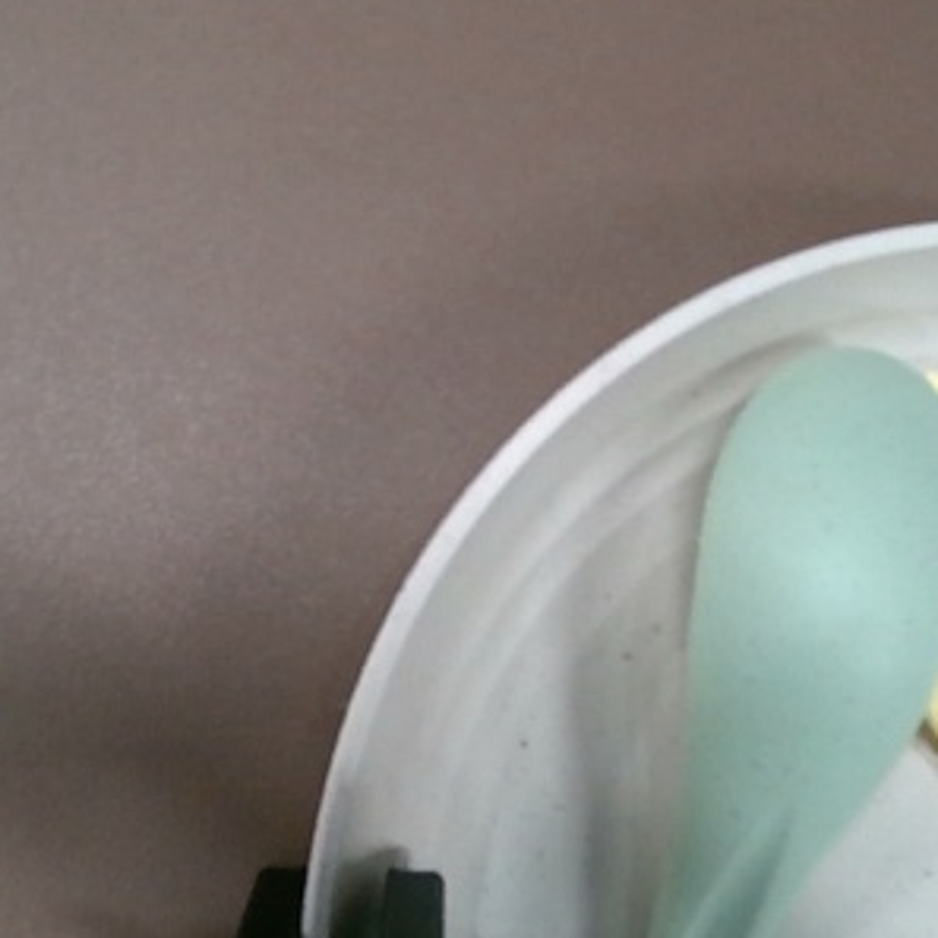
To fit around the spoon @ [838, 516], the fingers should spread 0.03 m.
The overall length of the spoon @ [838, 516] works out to 0.08 m.
